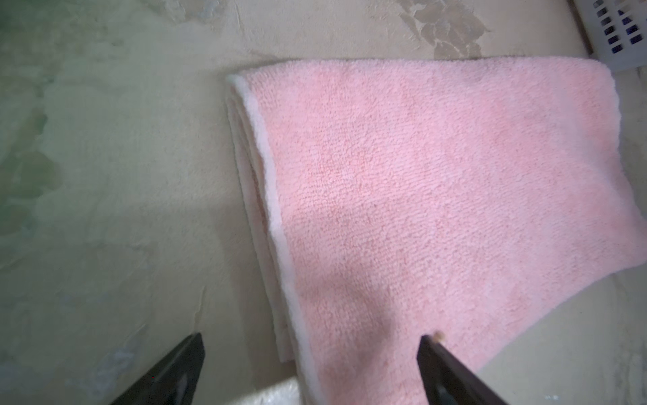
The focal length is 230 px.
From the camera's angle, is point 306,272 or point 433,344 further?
point 306,272

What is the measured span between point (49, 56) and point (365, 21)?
0.605 feet

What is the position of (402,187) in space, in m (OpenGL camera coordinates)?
(0.052, 0.005, -0.128)

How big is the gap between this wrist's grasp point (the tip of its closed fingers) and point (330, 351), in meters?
0.017

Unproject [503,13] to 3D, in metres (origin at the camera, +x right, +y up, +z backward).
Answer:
(0.194, 0.171, -0.227)

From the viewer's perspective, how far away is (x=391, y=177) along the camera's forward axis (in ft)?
0.414

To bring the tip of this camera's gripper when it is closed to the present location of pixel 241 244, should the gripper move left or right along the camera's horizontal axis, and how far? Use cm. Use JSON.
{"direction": "left", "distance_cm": 3.5}

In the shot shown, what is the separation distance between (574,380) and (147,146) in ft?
1.099

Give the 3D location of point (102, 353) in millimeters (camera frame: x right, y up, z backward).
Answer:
(-87, -62, -95)

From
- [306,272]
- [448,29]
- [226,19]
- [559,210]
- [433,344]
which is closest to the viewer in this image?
[433,344]

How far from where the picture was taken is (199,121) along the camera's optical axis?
121 mm

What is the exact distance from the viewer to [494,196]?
0.149 meters

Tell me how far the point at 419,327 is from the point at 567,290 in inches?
5.59

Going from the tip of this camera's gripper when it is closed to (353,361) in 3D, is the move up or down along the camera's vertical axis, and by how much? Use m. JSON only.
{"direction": "down", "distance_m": 0.020}

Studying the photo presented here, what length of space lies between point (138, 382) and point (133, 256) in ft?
0.177

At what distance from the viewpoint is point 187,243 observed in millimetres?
111

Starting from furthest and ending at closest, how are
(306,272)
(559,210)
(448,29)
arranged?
1. (448,29)
2. (559,210)
3. (306,272)

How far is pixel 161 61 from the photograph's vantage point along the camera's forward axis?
120 millimetres

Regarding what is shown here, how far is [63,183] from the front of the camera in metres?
0.099

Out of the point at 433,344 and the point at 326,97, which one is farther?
the point at 326,97

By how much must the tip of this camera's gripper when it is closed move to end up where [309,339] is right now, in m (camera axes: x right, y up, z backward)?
(0.000, -0.007, -0.004)

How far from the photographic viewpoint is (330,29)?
0.157 metres

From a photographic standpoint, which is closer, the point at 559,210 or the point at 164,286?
the point at 164,286

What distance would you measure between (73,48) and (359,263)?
169mm

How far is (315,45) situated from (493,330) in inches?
7.90

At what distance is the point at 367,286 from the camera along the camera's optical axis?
0.111 meters

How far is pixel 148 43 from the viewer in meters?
0.119
